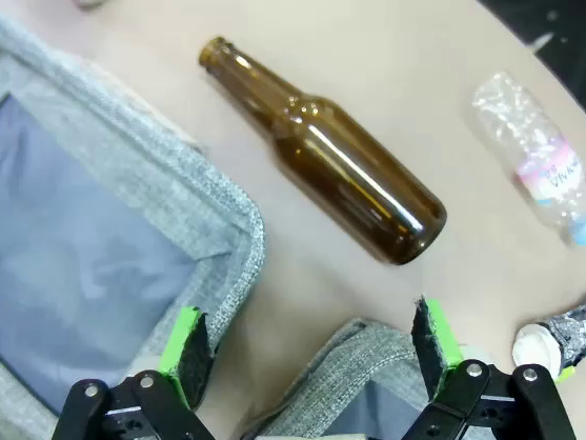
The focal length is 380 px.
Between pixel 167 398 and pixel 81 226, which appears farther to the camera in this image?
pixel 81 226

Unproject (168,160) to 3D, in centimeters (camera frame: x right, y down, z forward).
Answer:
(-6.2, -3.0, 18.2)

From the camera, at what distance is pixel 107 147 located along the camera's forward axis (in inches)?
9.32

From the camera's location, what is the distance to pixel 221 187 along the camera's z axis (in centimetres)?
17.3

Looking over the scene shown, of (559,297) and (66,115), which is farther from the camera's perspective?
(559,297)

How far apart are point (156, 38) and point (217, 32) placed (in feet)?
0.160

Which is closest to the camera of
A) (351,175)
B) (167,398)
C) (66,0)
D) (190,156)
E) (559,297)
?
(167,398)

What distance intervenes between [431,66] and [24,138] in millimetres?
335

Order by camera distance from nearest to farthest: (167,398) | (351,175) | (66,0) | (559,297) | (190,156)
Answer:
(167,398) → (190,156) → (351,175) → (66,0) → (559,297)

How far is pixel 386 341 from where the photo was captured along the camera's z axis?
0.825 ft

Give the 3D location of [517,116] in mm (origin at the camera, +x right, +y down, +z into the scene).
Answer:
(180, -84, 264)

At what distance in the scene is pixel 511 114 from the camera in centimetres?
26.5

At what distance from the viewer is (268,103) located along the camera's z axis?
233 millimetres

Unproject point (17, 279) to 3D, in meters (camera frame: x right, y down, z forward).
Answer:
(-0.201, 0.043, 0.226)

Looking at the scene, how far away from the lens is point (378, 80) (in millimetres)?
286

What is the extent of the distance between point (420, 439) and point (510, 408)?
3.5 cm

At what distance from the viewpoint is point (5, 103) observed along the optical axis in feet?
0.769

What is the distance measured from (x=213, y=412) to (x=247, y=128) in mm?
203

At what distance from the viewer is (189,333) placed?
0.118 meters

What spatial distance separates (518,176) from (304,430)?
0.895 feet

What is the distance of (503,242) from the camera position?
0.289m

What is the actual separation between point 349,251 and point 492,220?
12.9 centimetres
